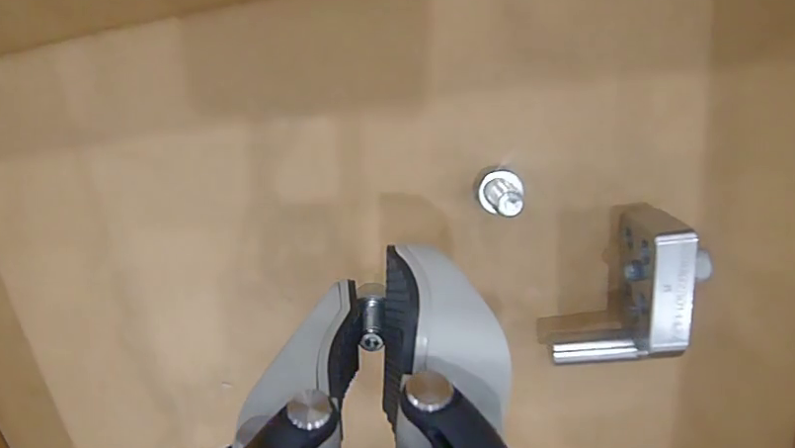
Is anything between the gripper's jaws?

Yes, a small metal part is between them.

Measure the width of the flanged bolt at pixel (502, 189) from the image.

0.5 inches.

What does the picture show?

A gripper with grey and black jaws is around a small metal part, with another small metal part and a metal bracket lying on a brown cardboard-like surface.

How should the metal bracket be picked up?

Grip it firmly by the rod.

